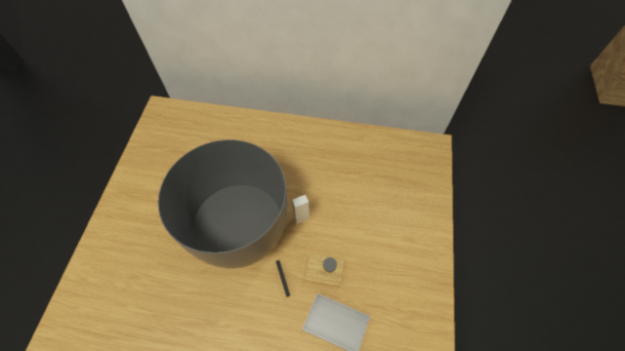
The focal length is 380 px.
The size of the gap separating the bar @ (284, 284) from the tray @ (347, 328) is 0.052 metres.
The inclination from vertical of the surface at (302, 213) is 0°.
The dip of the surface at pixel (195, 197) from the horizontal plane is 77°.
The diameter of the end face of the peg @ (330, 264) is 0.031 metres.
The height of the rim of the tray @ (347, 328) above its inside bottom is 0.013 metres.
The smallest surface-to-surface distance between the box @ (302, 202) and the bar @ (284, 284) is 0.097 metres.
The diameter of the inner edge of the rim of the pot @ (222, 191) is 0.249 metres.
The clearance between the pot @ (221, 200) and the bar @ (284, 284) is 0.022 metres.
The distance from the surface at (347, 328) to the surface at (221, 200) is 0.418 metres.
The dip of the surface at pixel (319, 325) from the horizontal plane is 0°.
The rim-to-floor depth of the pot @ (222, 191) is 0.169 metres.
